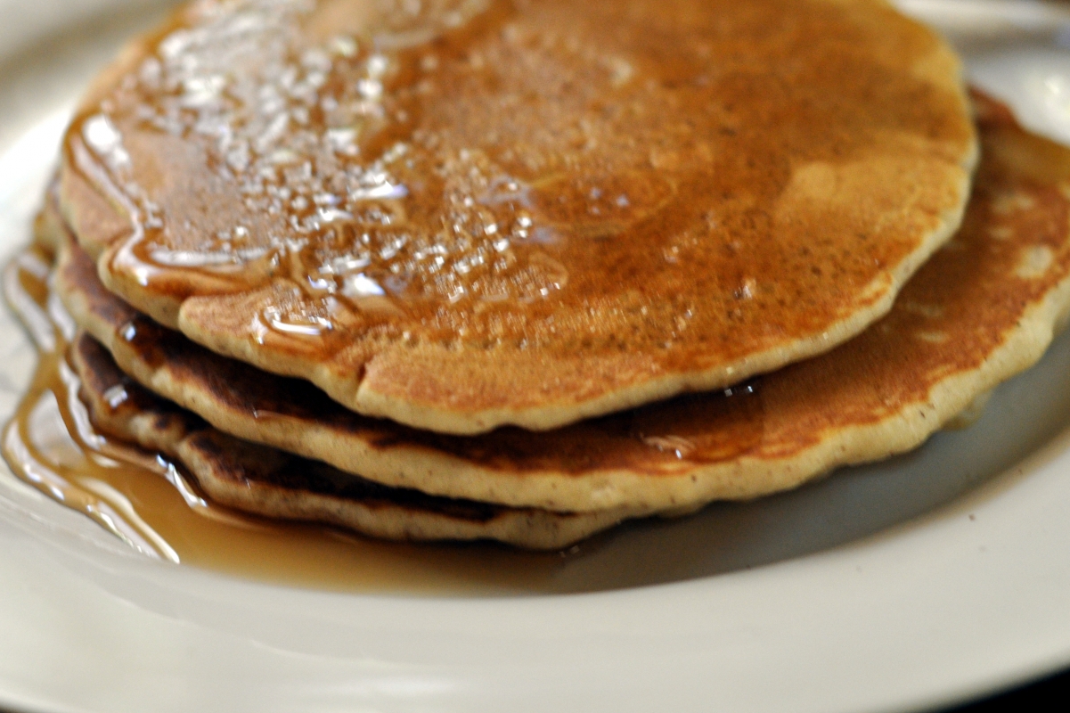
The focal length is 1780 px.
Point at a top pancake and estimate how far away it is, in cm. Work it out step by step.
Pixel: (523, 169)
Endpoints: (60, 198), (972, 141)
Size in pixels = √((972 − 60)² + (198 − 141)²) = 914 px
Physical size ≈ 12.3 cm
Depth = focal length × physical size / size in pixels = 1780 × 12.3 / 914 = 24.0 cm
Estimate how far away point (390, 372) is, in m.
0.210
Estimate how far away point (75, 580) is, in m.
0.202
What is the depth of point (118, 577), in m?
0.204
